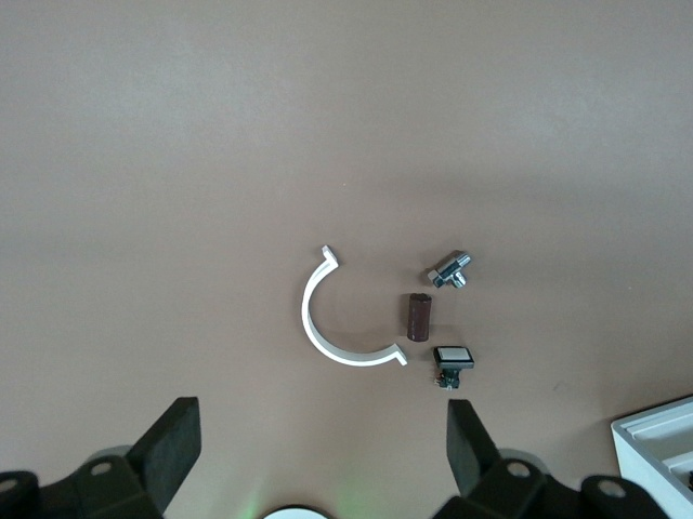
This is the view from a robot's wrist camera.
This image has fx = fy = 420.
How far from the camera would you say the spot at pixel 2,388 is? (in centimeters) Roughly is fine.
60 cm.
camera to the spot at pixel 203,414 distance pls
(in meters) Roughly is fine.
0.62 m.
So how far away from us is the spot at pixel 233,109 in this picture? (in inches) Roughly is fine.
20 in.
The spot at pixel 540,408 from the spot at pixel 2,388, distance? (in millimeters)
794 mm.
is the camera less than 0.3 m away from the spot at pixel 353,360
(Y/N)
N.
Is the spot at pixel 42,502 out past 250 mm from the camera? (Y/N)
N.
